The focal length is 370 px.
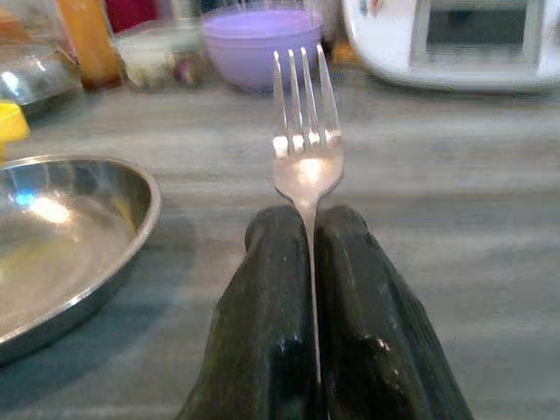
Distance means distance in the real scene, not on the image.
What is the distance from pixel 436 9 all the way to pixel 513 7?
2.77 inches

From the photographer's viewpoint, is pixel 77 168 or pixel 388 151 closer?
pixel 77 168

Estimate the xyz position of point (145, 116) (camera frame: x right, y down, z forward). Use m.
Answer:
(-0.143, -0.100, 0.389)

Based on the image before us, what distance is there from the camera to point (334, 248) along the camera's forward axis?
0.075 metres

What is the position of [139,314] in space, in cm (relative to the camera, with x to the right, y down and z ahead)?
(-6.5, 4.8, 17.1)

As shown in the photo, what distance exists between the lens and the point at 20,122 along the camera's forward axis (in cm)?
24.4

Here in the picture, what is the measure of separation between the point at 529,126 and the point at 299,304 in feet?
1.152

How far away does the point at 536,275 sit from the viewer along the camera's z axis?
0.585 feet

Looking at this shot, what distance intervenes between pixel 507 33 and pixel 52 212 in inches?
16.61

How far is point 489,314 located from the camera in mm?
162

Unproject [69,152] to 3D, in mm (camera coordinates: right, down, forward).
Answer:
(-185, -50, 321)

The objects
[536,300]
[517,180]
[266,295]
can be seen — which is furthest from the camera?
[517,180]

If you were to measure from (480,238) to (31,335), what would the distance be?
21.6cm

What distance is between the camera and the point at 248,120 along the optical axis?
0.363 m

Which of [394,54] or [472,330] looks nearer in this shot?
[472,330]

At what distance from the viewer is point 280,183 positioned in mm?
122

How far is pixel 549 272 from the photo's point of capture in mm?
180

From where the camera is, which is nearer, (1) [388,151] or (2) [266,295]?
(2) [266,295]

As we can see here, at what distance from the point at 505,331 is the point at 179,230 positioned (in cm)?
17.2

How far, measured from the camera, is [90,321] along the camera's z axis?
168 mm

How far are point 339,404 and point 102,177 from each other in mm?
211

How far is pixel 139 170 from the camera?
0.712 ft

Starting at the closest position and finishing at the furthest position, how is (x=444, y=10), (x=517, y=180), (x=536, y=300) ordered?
(x=536, y=300) < (x=517, y=180) < (x=444, y=10)
